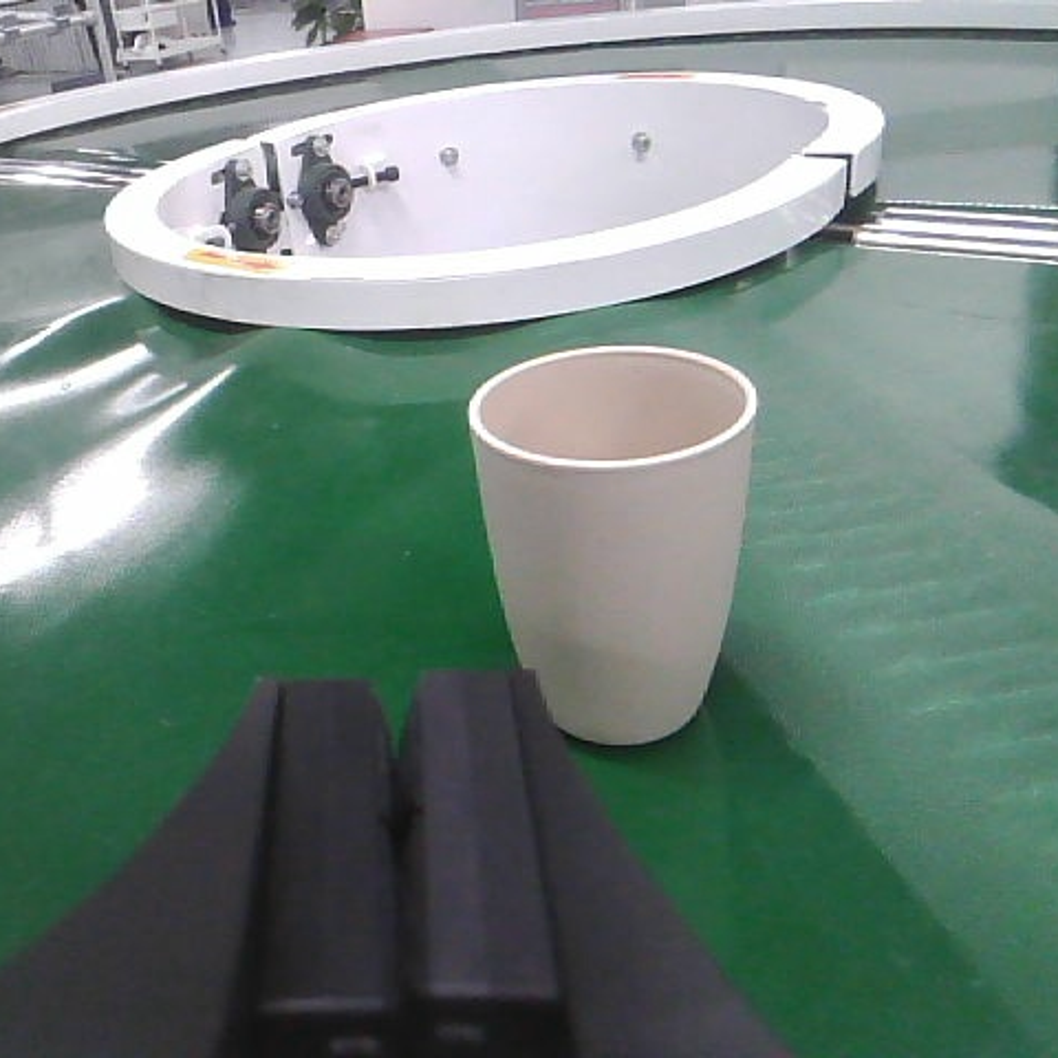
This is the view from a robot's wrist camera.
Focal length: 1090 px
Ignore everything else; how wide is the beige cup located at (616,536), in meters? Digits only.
0.068

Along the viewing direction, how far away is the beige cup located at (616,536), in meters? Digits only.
0.280

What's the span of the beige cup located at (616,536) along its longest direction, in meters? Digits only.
0.118

